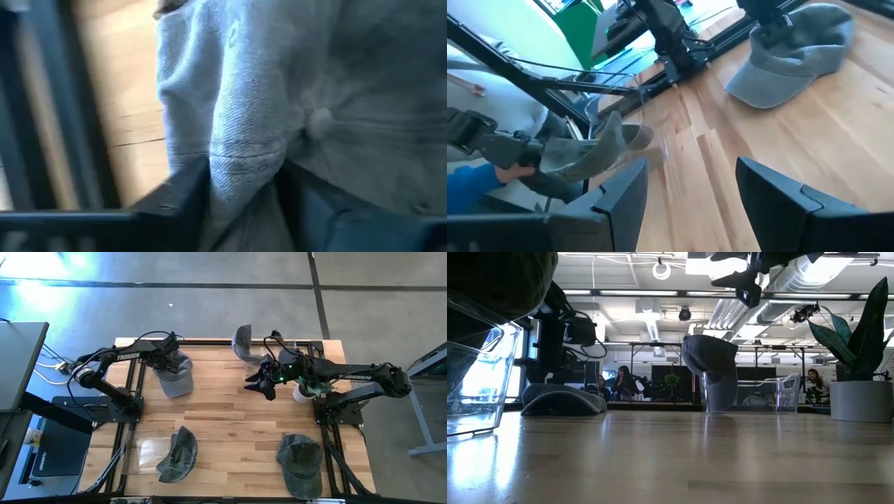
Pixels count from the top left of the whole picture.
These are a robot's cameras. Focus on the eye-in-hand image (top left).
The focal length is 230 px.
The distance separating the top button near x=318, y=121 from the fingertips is 4.4 centimetres.
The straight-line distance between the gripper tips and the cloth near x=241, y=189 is 2.8 centimetres.
